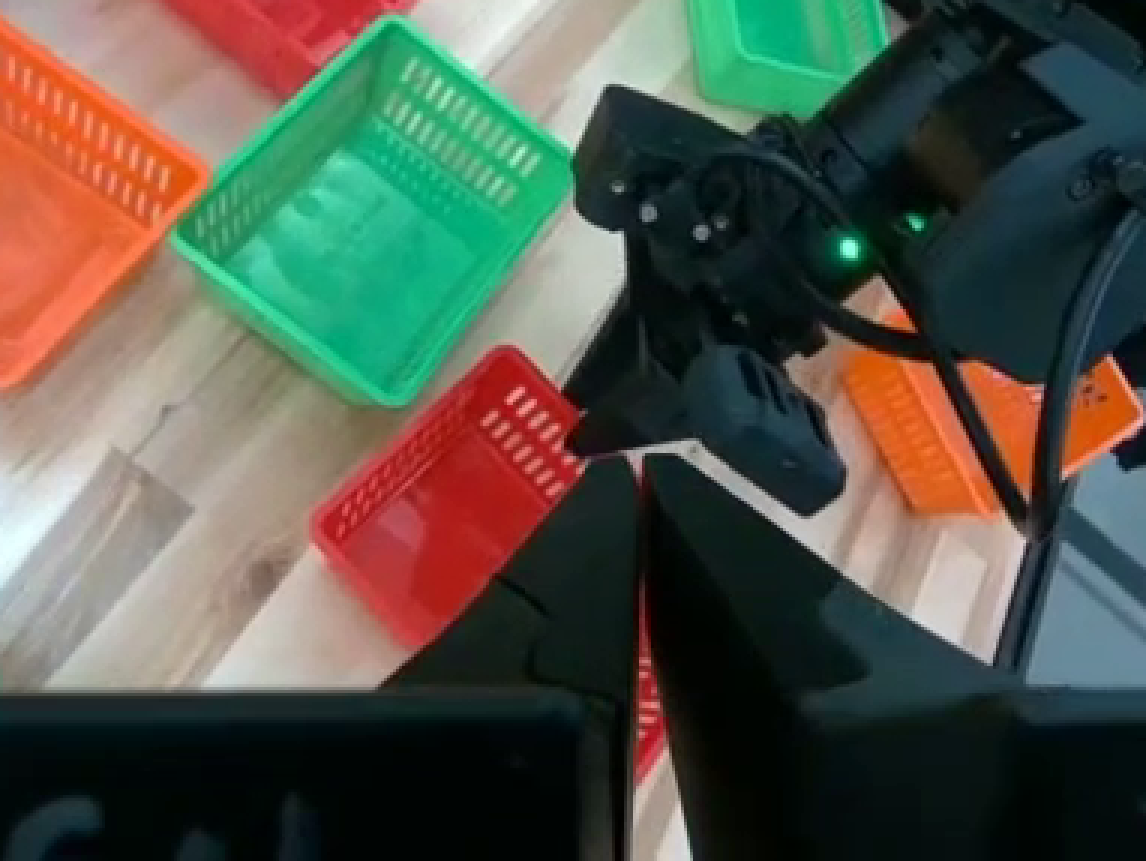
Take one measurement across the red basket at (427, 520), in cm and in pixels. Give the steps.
Real size ≈ 11.5 cm
Edge pixels: (357, 593), (559, 391)
Size in the image = √((559 - 357)² + (593 - 391)²) = 286 px
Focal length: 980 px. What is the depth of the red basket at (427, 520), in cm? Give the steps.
Depth = focal length · real size / size in the image = 980 · 11.5 / 286 = 39.4 cm
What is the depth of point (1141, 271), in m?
0.245
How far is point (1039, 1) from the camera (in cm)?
26.7
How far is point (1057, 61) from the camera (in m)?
0.244
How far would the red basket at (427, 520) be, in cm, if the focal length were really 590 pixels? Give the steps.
Depth = focal length · real size / size in the image = 590 · 11.5 / 286 = 23.7 cm
